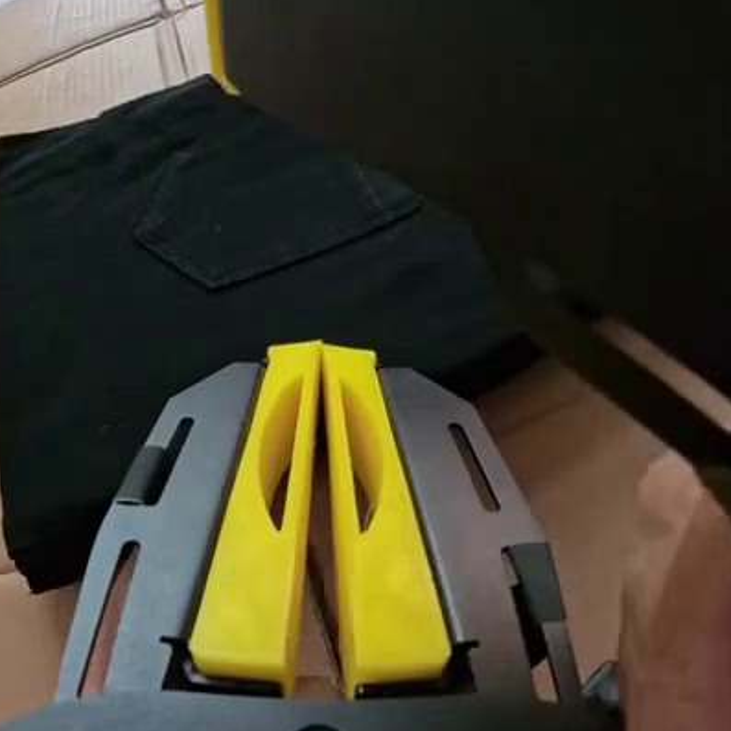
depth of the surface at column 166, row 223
29.6 cm
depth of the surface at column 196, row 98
33.1 cm
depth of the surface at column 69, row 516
21.9 cm
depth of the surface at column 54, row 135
34.2 cm
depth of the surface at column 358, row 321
24.9 cm
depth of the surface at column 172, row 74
42.0 cm
